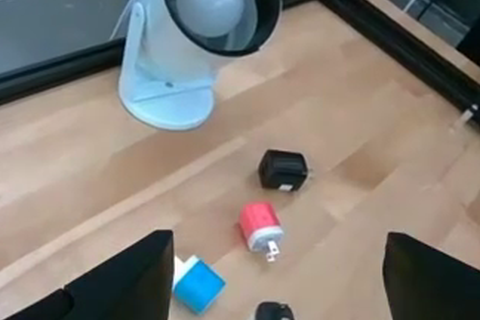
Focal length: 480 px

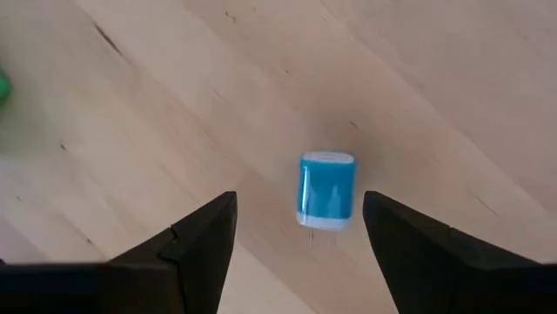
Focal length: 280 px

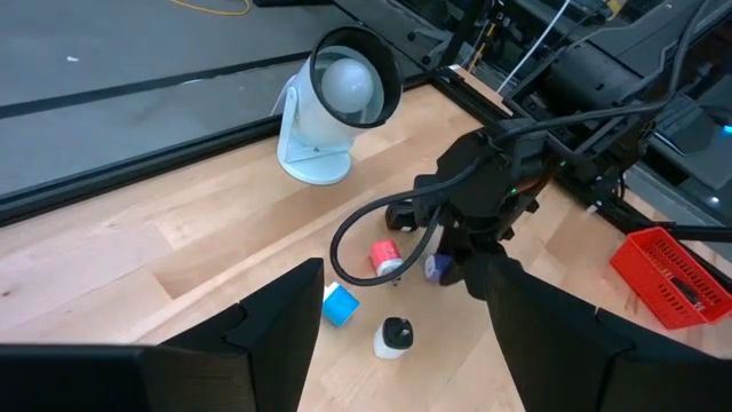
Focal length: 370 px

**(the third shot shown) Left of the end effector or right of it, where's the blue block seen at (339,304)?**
left

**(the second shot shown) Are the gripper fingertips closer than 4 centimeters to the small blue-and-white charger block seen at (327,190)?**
yes

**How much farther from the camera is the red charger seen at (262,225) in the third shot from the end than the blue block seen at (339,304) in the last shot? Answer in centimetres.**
6.0 centimeters

